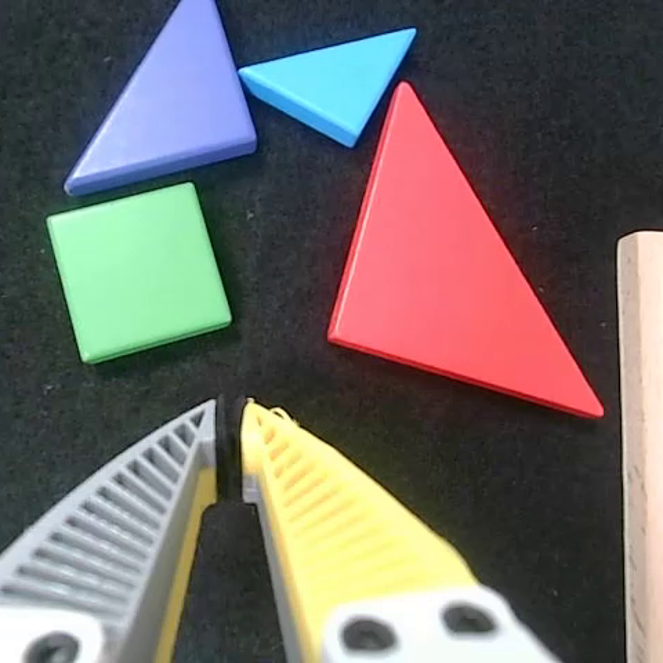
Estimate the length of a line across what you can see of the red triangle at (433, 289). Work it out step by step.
Actual span ≈ 5.2 cm
Edges: (341, 344), (506, 246)
Apparent span = sqrt((506 - 341)^2 + (344 - 246)^2) = 192 px
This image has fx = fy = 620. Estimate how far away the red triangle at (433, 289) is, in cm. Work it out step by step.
Distance = focal length * actual span / apparent span = 620 * 5.2 / 192 = 16.8 cm
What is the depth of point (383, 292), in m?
0.163
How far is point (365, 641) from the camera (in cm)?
7.4
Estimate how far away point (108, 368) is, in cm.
16.4
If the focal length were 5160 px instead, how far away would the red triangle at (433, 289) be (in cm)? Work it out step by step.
Distance = focal length * actual span / apparent span = 5160 * 5.2 / 192 = 139.8 cm
